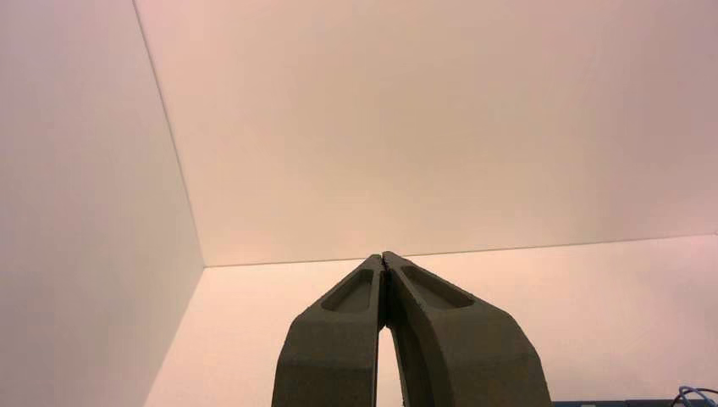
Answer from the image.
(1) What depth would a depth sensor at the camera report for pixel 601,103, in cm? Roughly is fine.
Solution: About 63 cm.
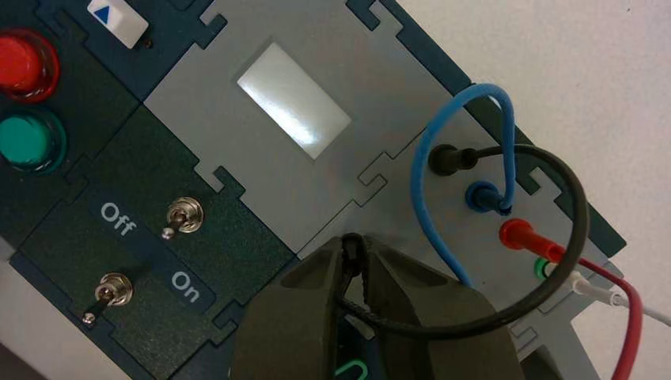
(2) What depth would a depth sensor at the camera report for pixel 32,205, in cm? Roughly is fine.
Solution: About 16 cm.
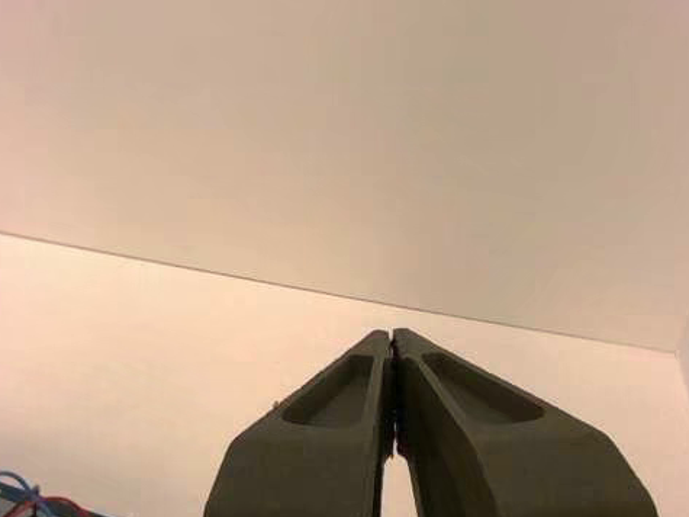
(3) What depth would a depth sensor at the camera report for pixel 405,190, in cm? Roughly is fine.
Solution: About 67 cm.
